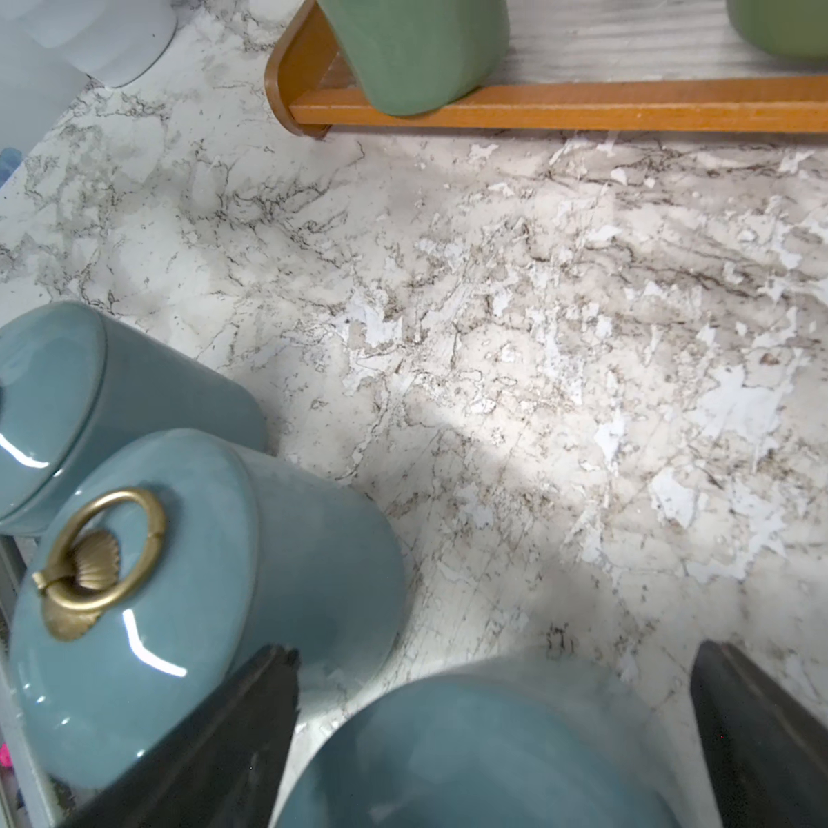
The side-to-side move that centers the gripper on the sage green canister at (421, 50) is 0.027 meters left.
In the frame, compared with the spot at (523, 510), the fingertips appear lower.
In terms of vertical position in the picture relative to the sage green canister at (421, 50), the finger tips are further down.
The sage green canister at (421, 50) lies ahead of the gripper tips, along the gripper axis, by 0.169 meters.
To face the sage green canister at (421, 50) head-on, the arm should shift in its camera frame up.
